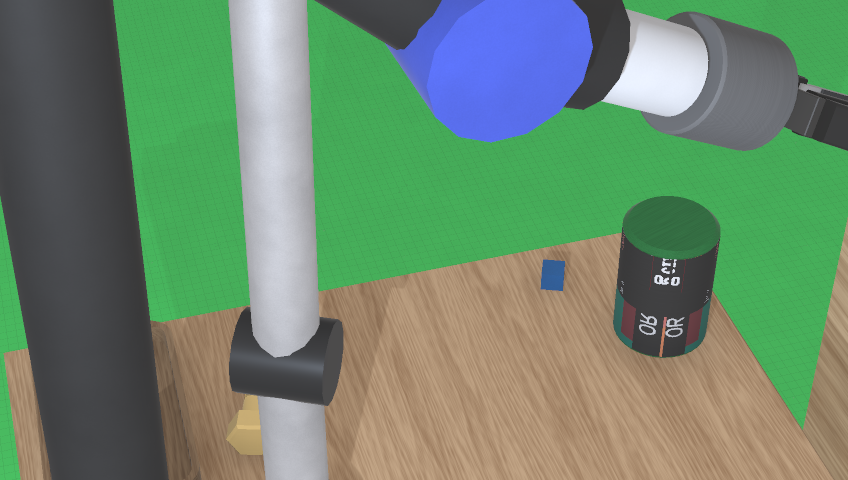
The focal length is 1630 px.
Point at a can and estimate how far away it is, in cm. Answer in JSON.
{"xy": [665, 276], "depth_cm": 121.7}
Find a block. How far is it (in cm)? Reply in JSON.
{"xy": [552, 275], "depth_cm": 132.7}
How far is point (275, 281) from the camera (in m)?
0.96
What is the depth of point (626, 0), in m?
3.07
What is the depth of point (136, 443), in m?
0.81
